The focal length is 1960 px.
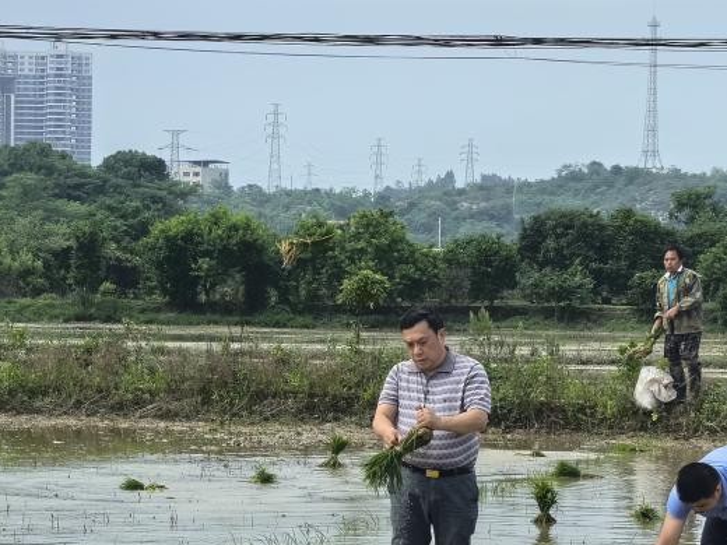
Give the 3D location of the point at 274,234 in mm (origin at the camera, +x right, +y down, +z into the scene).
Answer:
(-2100, -907, 46439)

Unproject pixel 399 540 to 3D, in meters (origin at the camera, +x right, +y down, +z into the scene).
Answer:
(0.17, 1.28, 9.40)

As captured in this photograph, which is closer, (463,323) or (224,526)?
(224,526)

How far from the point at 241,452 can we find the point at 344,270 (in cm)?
2597

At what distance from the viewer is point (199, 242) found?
4385 centimetres

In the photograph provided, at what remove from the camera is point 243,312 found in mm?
43554

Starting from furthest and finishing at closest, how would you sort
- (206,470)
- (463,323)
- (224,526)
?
1. (463,323)
2. (206,470)
3. (224,526)

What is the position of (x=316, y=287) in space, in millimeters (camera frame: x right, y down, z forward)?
(-1048, 329, 43907)

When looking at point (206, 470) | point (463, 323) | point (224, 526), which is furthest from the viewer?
point (463, 323)

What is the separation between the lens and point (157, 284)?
4483cm

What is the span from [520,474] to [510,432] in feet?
10.9

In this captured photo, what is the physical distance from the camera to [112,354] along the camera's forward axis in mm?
21162

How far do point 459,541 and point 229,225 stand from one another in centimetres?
3496

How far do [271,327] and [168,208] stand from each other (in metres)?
37.9

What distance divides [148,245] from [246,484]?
97.2ft

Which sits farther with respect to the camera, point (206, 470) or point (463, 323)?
point (463, 323)

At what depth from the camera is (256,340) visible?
3328 cm

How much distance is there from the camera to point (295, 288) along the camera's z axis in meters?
44.1

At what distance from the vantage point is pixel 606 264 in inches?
1873

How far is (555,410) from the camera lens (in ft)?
64.5

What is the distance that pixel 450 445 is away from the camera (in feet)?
29.8

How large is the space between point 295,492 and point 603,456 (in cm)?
377
